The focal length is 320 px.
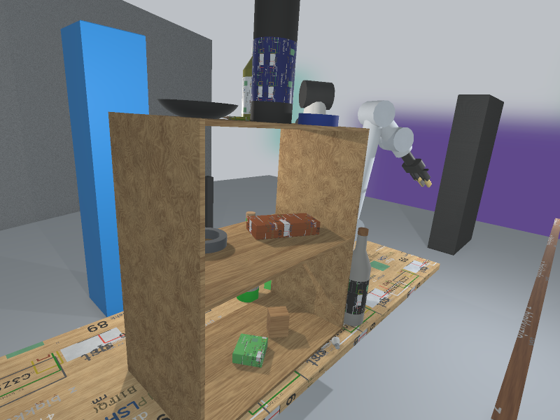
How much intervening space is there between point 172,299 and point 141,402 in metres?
0.295

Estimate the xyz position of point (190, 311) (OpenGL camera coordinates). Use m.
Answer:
(-0.147, -0.166, -0.522)

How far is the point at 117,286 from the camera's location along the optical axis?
1908 millimetres

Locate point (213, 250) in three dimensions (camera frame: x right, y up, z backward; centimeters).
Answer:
(-14.9, -9.1, -71.2)

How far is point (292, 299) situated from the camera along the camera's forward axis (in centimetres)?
105.8

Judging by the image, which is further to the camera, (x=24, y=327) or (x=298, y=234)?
(x=24, y=327)

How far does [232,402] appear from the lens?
2.219 feet

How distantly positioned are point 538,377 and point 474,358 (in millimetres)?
290

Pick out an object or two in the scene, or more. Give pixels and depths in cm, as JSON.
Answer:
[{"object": "block", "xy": [278, 322], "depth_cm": 87.5}, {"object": "box", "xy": [282, 225], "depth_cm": 82.2}, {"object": "bowl", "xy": [197, 108], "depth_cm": 57.4}]

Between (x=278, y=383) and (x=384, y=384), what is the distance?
1.060 metres

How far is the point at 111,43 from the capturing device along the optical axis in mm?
1596

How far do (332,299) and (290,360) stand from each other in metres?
0.224

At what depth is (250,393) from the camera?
702 millimetres

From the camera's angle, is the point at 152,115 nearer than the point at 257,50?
Yes

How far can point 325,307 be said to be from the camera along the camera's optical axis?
97.5 centimetres

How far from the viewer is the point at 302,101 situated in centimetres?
125.2

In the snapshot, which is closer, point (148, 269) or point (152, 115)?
point (152, 115)

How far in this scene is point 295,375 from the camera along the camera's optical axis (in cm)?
77.1
